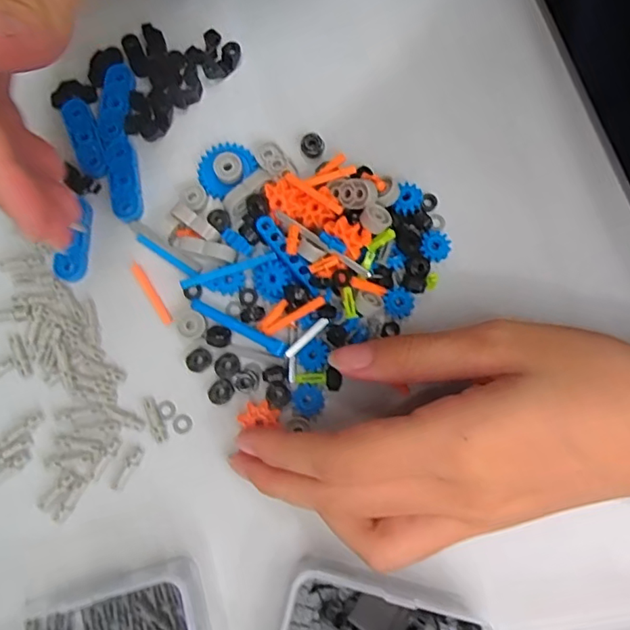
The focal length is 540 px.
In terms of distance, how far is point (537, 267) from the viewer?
239 millimetres

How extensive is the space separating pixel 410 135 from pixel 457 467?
155mm

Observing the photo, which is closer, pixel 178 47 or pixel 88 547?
pixel 88 547

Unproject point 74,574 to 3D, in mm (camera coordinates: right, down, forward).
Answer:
(-95, 103, 213)

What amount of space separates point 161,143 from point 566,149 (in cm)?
18.8

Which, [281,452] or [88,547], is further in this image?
[88,547]

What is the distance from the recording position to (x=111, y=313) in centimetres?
23.1

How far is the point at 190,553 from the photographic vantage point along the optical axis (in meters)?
0.22

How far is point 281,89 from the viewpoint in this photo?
0.25 meters

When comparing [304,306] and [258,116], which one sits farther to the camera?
[258,116]

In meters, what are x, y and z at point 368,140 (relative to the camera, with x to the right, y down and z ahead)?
(0.025, -0.081, 0.249)

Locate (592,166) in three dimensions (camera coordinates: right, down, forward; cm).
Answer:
(13.0, -7.0, 25.3)

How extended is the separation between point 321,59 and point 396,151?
59mm

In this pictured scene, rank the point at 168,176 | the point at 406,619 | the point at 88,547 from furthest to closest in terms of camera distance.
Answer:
the point at 168,176
the point at 88,547
the point at 406,619

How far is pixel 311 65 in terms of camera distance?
254 millimetres

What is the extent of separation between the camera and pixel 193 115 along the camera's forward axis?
0.804 feet

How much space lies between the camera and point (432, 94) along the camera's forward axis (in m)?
0.26

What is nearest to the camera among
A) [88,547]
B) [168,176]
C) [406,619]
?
[406,619]

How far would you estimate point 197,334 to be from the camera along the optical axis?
22.6 centimetres

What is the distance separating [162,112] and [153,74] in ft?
0.06

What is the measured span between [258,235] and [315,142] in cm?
5.1

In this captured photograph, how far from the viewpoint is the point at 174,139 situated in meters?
0.24

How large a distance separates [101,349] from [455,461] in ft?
0.49
